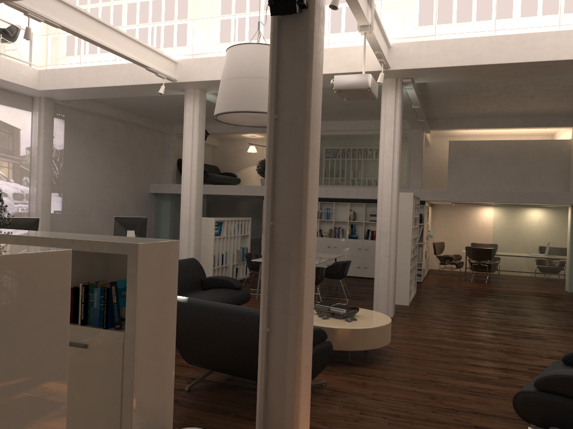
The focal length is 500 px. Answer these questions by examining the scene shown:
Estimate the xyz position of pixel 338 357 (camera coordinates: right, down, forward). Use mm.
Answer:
(774, 2147, 7423)

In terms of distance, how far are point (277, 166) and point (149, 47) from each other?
707 cm

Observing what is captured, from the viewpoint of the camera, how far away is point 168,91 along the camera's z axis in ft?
40.1

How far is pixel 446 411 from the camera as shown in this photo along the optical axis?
5544 mm

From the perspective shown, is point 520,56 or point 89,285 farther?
point 520,56

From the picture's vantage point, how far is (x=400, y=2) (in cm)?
1059

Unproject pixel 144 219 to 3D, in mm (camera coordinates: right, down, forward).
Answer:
(-3978, 133, 13862)

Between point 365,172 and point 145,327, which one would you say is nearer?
point 145,327

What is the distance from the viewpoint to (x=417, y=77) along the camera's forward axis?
10.2 meters

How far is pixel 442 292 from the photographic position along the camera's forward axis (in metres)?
14.0

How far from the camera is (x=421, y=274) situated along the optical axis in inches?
635

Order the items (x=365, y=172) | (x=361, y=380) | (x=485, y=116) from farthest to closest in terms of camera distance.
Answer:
1. (x=365, y=172)
2. (x=485, y=116)
3. (x=361, y=380)

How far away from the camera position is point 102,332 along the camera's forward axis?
360 cm

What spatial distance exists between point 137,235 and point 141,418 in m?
10.7

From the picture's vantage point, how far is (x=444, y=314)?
11.0 metres

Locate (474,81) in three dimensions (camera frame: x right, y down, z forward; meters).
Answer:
(4.37, -3.09, 11.55)

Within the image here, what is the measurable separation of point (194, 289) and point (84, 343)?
19.8ft

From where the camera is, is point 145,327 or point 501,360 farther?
point 501,360

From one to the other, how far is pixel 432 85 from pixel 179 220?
10.7 meters

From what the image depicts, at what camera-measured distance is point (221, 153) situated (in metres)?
23.2

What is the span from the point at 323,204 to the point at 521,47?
930 cm

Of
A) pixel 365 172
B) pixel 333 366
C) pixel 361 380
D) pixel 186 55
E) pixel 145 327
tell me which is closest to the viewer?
pixel 145 327

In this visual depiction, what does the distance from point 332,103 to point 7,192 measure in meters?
9.12
